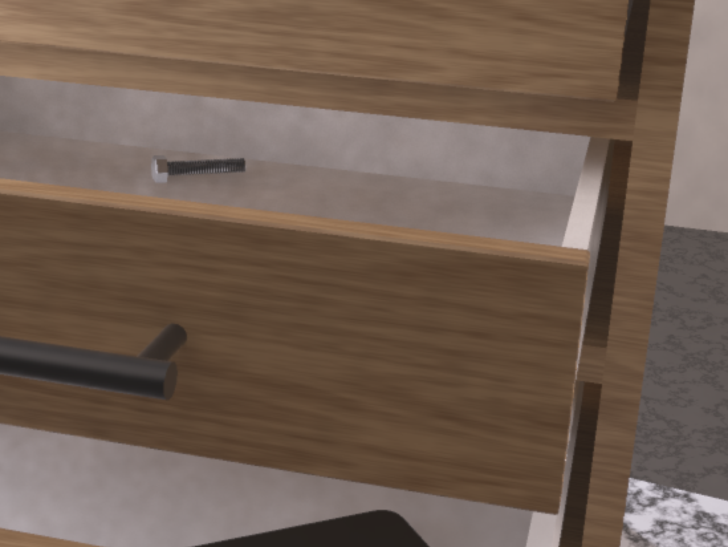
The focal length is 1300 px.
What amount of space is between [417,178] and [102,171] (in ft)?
0.546

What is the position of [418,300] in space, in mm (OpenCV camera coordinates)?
(15, 8, 372)

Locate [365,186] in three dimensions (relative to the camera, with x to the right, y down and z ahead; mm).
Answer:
(1, -45, 681)

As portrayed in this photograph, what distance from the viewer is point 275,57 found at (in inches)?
19.06

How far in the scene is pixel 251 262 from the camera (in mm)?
380

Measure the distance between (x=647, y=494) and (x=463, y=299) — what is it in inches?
27.76

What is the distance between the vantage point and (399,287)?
37.2 centimetres

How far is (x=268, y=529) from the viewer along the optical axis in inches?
21.57

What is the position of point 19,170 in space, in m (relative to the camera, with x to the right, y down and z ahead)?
(-0.180, -0.054, 0.675)

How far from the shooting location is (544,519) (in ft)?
1.464

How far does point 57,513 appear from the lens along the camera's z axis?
55.0cm

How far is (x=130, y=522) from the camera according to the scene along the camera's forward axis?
0.547 metres

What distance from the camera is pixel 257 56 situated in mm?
485

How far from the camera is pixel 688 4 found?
0.456 m
